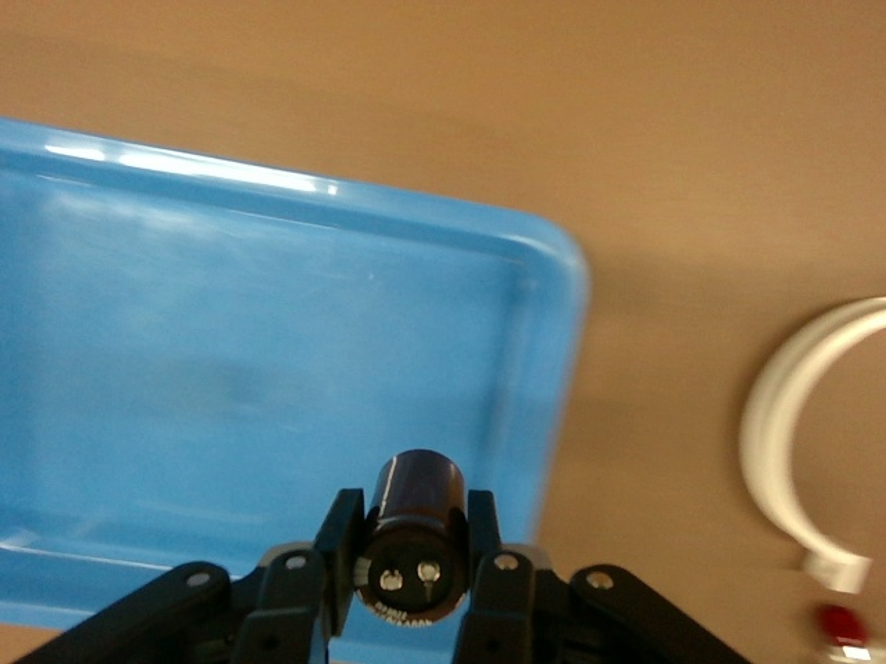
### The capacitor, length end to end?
~2.0 inches

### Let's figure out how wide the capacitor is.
~1.0 inches

